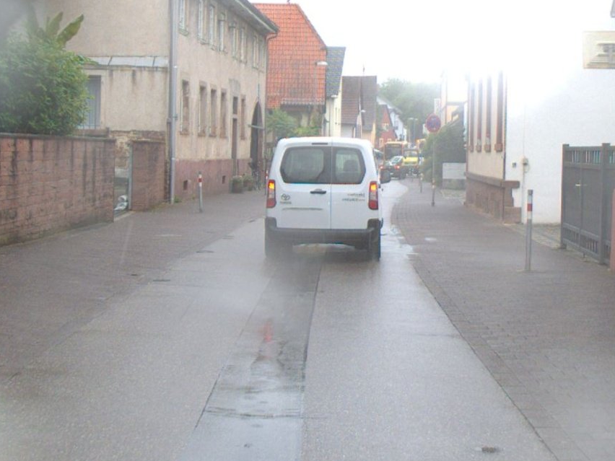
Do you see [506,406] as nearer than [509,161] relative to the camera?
Yes

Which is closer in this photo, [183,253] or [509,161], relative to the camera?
[183,253]

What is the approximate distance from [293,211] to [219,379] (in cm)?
896

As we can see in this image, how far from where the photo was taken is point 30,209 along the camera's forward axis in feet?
57.2

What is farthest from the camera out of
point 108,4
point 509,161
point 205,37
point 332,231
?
point 205,37

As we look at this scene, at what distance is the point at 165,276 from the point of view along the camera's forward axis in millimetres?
14587

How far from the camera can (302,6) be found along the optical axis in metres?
68.5

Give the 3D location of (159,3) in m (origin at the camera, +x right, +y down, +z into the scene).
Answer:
(-4.29, -6.26, 33.45)

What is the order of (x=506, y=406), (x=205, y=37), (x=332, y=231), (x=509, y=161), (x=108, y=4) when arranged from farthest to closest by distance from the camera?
(x=205, y=37) > (x=108, y=4) > (x=509, y=161) > (x=332, y=231) > (x=506, y=406)

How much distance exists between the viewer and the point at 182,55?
35.2m

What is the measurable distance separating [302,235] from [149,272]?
295 cm

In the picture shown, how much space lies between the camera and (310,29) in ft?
222

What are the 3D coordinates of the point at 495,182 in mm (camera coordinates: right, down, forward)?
(4811, -1183, 29683)

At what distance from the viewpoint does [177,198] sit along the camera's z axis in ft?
112

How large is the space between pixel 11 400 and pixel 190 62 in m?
29.8

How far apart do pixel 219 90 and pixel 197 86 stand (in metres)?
3.98

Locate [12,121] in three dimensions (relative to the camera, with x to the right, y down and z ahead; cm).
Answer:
(-461, -163, 1825)

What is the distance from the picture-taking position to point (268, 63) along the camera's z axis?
54294 millimetres

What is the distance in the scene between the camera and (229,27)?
143ft

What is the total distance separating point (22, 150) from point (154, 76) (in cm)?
1676

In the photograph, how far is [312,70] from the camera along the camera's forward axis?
216 ft

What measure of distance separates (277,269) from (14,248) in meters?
3.74
